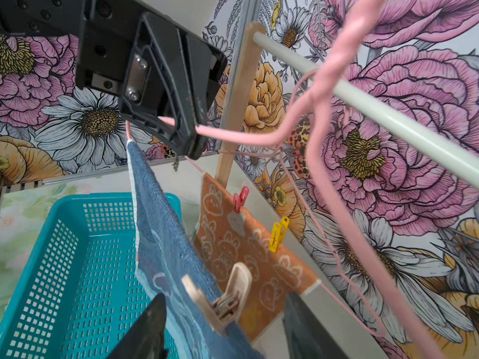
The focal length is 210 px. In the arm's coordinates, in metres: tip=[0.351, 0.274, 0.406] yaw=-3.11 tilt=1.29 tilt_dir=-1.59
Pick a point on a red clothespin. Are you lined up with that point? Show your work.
Red clothespin: at (239, 198)
Where the gripper would land if lowered vertically: below the image
Gap right in the image ~ 0.047 m
Gap up in the image ~ 0.195 m
Image right, in the arm's axes = (cos(yaw), sin(yaw)) = (cos(-3.11), sin(-3.11)) = (-1.000, -0.032)
Image up, in the arm's axes = (-sin(yaw), cos(yaw)) = (0.032, -1.000)
Move = gap right * image right + gap up * image up = 0.047 * (-1.000, -0.032) + 0.195 * (0.032, -1.000) = (-0.041, -0.197) m
New position = tip + move = (0.351, 0.274) + (-0.041, -0.197) = (0.310, 0.077) m
Distance to move = sqrt((-0.041)**2 + (-0.197)**2) = 0.201 m
Lined up (within 0.02 m)? 0.201 >= 0.02, so no
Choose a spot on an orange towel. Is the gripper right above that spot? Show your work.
Orange towel: at (242, 245)
Where the gripper would land if lowered vertically: below the image
Gap right in the image ~ 0.079 m
Gap up in the image ~ 0.183 m
Image right, in the arm's axes = (cos(yaw), sin(yaw)) = (cos(-3.11), sin(-3.11)) = (-1.000, -0.032)
Image up, in the arm's axes = (-sin(yaw), cos(yaw)) = (0.032, -1.000)
Move = gap right * image right + gap up * image up = 0.079 * (-1.000, -0.032) + 0.183 * (0.032, -1.000) = (-0.073, -0.186) m
New position = tip + move = (0.351, 0.274) + (-0.073, -0.186) = (0.278, 0.088) m
Distance to move = sqrt((-0.073)**2 + (-0.186)**2) = 0.200 m
Lined up (within 0.02 m)? 0.200 >= 0.02, so no
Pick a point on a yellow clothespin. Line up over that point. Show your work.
Yellow clothespin: at (278, 234)
Where the gripper would land if lowered vertically: below the image
Gap right in the image ~ 0.106 m
Gap up in the image ~ 0.142 m
Image right, in the arm's axes = (cos(yaw), sin(yaw)) = (cos(-3.11), sin(-3.11)) = (-1.000, -0.032)
Image up, in the arm's axes = (-sin(yaw), cos(yaw)) = (0.032, -1.000)
Move = gap right * image right + gap up * image up = 0.106 * (-1.000, -0.032) + 0.142 * (0.032, -1.000) = (-0.101, -0.145) m
New position = tip + move = (0.351, 0.274) + (-0.101, -0.145) = (0.250, 0.129) m
Distance to move = sqrt((-0.101)**2 + (-0.145)**2) = 0.177 m
Lined up already (within 0.02 m)? 0.177 >= 0.02, so no
